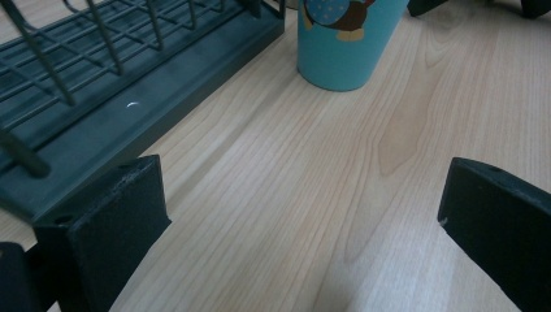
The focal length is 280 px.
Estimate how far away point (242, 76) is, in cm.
21.9
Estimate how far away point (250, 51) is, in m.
0.22
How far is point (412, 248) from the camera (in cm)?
14.3
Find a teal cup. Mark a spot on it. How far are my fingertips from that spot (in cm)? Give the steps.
Where the fingertips would meet: pixel (299, 175), depth ≈ 11.4 cm
Teal cup: pixel (347, 27), depth ≈ 16.6 cm
Forward = object depth - fingertip depth = 16.6 - 11.4 = 5.2 cm
Right of the fingertips ≈ 3.3 cm
Down from the fingertips ≈ -8.3 cm
Straight-line distance = √(forward² + right² + down²) = √(5.2² + 3.3² + (-8.3)²) = 10.3 cm
